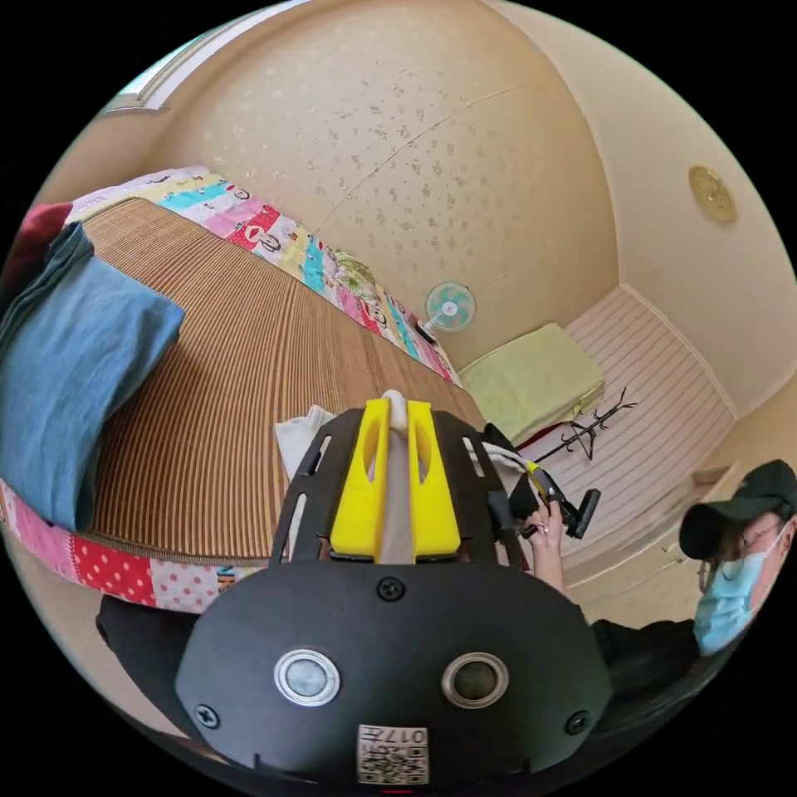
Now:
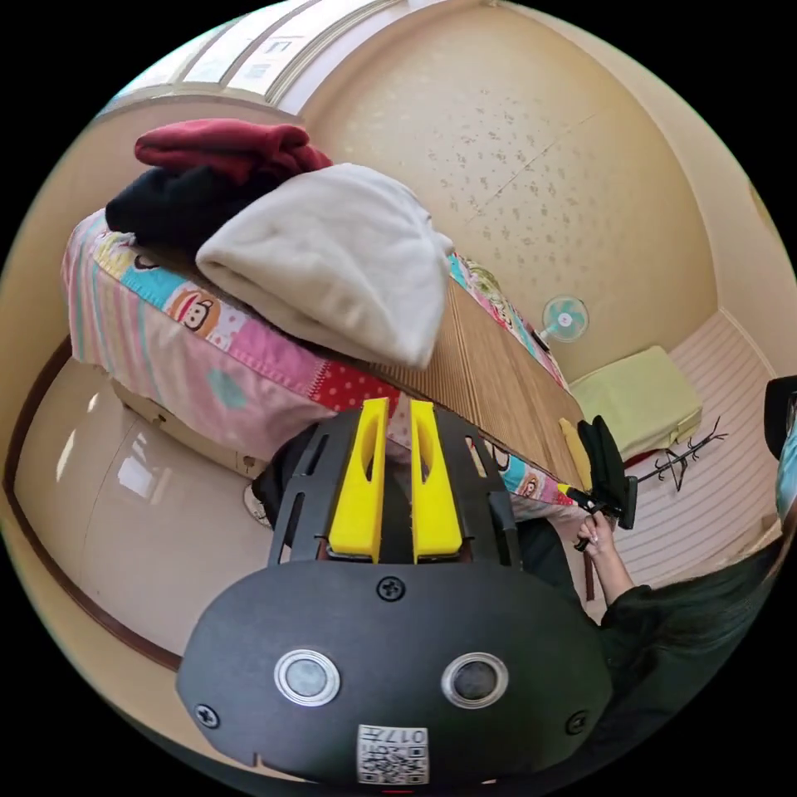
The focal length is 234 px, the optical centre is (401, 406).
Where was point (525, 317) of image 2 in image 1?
[407, 308]
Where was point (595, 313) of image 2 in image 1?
[484, 297]
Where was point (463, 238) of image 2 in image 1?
[331, 226]
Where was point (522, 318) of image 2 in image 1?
[403, 309]
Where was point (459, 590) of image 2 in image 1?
on the gripper
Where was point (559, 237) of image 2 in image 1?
[442, 220]
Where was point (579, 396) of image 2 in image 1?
[473, 381]
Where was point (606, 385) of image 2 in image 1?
[499, 367]
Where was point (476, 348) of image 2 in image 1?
[294, 382]
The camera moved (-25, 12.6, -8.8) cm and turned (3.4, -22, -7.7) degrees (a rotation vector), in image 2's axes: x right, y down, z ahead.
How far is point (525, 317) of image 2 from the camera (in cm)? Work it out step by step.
In image 1: (407, 308)
Lens distortion: too large to triangulate
Depth by eye ≈ 181.3 cm
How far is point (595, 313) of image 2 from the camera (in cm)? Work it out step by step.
In image 1: (484, 297)
Lens distortion: too large to triangulate
Depth by eye ≈ 163.9 cm
